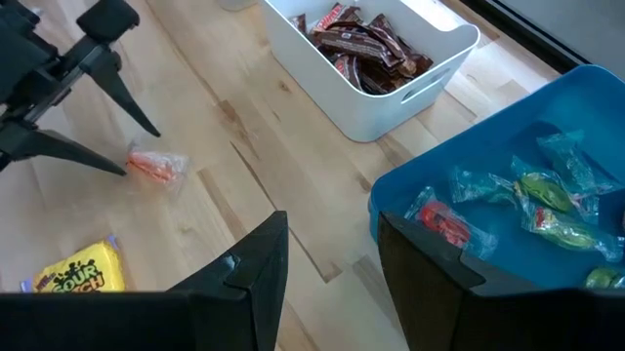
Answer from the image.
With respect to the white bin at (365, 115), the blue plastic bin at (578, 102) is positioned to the right in the frame.
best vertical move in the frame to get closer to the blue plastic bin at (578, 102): up
